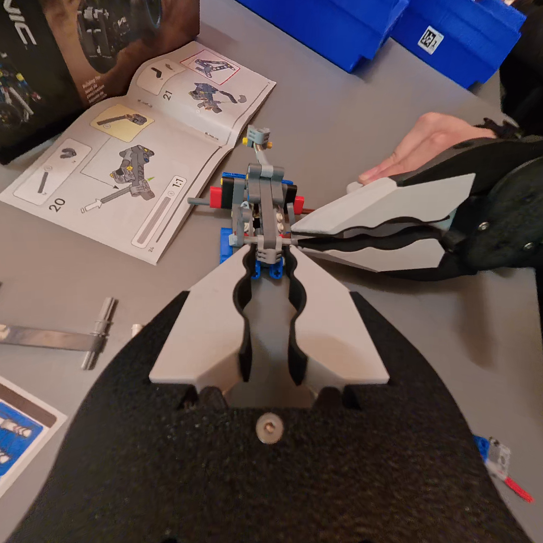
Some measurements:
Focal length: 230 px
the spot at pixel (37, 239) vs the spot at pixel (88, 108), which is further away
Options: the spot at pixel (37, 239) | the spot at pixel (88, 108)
the spot at pixel (88, 108)
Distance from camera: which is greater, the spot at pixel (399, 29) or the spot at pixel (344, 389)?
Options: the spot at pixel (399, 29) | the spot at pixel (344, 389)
the spot at pixel (399, 29)
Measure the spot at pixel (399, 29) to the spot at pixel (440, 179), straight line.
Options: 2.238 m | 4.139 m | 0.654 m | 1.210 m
0.654 m
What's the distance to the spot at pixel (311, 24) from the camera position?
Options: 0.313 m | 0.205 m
0.313 m
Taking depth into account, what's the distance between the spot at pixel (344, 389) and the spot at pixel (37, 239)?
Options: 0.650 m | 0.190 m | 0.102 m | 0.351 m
0.190 m
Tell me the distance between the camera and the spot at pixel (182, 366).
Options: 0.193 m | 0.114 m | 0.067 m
0.067 m
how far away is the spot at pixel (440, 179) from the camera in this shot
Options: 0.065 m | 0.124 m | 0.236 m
0.124 m
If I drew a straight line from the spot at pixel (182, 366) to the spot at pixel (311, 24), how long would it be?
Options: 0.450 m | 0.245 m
0.450 m
